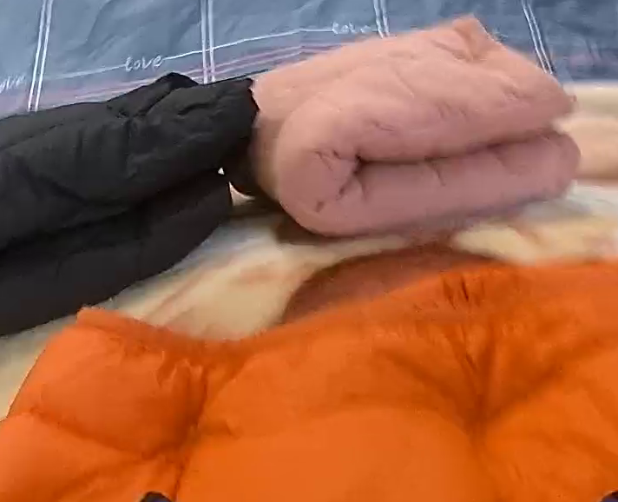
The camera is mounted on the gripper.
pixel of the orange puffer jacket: (401, 492)
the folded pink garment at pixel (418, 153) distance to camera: 12.5 inches.
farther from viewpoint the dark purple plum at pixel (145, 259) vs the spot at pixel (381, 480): No dark purple plum in this image.
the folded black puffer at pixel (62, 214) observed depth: 10.8 inches.
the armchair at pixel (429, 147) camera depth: Not in frame.
